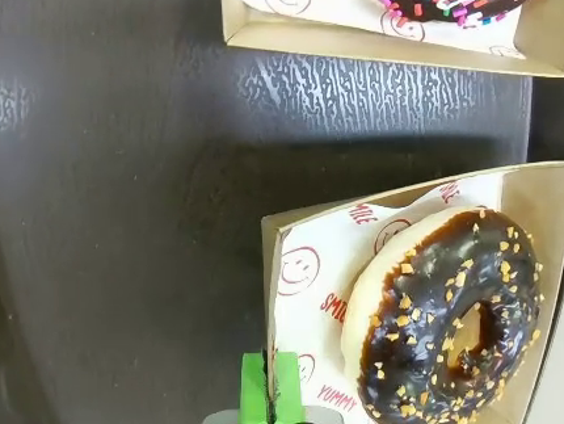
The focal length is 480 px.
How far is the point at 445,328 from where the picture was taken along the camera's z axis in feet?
0.494

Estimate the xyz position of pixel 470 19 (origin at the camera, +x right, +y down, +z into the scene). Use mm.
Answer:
(66, -68, 149)

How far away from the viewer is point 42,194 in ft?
0.621

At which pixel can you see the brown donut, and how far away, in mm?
(446, 324), 150 mm

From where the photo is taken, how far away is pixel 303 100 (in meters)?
0.189

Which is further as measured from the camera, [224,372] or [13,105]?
[224,372]

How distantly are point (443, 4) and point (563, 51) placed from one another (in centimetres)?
5.8

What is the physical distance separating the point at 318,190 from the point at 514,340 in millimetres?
102

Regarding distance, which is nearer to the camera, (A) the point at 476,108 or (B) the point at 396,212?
(B) the point at 396,212

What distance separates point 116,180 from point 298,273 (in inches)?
3.61

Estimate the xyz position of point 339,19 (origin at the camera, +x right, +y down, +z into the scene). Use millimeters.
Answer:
(21, -72, 168)

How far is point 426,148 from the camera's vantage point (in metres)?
0.201

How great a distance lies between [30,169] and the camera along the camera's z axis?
7.29 inches

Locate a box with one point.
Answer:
(554,305)

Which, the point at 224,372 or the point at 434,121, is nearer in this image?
the point at 434,121

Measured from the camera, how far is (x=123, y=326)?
213 mm

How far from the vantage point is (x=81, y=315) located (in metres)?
0.210

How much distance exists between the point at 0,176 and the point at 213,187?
9.6cm

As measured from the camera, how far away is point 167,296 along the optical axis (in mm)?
211
